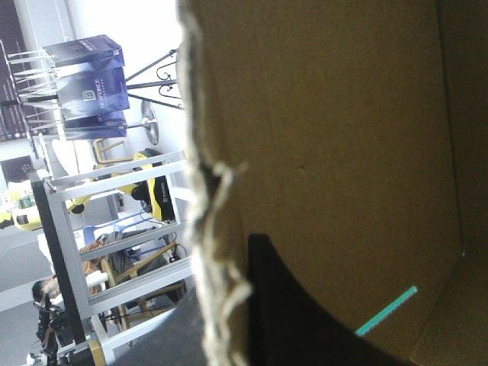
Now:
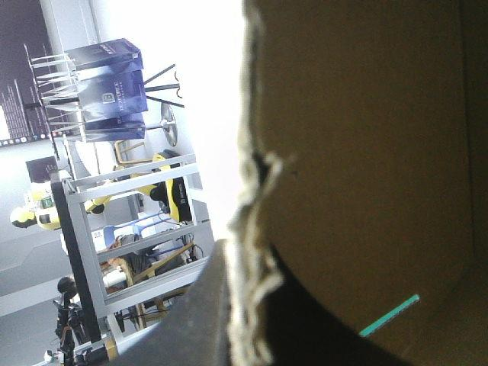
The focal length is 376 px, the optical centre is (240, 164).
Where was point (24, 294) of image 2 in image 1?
[0, 298]
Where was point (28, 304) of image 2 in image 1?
[4, 308]
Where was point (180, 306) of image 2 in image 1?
on the gripper
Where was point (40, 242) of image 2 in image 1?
[16, 244]
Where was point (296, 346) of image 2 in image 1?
on the gripper
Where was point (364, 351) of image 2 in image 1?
on the gripper
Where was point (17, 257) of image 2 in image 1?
out of view
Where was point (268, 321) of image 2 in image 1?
on the gripper
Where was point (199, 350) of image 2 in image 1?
on the gripper
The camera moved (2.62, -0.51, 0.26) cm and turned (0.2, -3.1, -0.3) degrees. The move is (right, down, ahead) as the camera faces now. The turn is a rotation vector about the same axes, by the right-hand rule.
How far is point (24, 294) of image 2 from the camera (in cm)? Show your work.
Match in image 1: (0, 298)
Lens distortion: small
With the camera's turn undone = (0, 298) rotated by (-0.2, 3.1, 0.3) degrees = (27, 294)
Shift in x = 27 − 24 = 3 px, too small to triangulate
Depth by eye ≈ 370.4 cm
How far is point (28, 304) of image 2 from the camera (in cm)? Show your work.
Match in image 1: (4, 308)
Lens distortion: small
With the camera's turn undone = (4, 308) rotated by (-0.2, 3.1, 0.3) degrees = (30, 304)
Shift in x = 30 − 28 = 2 px, too small to triangulate
Depth by eye ≈ 372.0 cm
